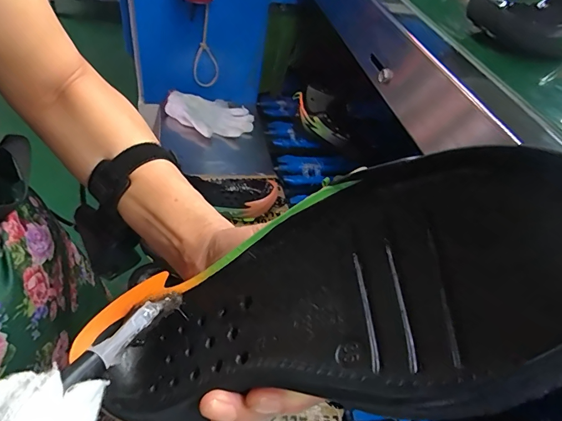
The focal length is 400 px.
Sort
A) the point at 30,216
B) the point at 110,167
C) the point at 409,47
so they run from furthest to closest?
the point at 409,47 > the point at 30,216 > the point at 110,167

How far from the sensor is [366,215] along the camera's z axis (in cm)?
17.9

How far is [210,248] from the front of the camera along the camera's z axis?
0.24 m

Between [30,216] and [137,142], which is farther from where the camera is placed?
[30,216]

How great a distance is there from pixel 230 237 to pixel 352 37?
1.411 feet

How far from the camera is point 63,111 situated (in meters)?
0.32

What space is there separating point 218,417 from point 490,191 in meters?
0.14

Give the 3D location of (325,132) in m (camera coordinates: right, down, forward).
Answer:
(0.101, -0.182, 0.933)

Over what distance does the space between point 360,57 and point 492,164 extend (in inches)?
17.82

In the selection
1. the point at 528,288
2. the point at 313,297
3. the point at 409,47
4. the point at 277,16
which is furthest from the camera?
the point at 277,16

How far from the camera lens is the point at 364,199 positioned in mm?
179

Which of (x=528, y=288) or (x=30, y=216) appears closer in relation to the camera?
(x=528, y=288)

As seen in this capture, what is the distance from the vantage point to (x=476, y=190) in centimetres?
14.1

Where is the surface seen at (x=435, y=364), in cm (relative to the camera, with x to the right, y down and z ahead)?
(5.1, 5.1, 13.3)

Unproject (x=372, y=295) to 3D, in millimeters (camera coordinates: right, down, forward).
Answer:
(37, 35, 165)

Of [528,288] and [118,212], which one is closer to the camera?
[528,288]

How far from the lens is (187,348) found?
0.22m

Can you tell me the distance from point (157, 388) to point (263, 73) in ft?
3.00

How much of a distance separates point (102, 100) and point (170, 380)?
22.9 cm

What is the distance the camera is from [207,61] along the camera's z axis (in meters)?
0.90

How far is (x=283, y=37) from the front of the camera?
0.95m

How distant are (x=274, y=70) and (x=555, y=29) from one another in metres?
0.68

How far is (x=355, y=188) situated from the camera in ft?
0.59
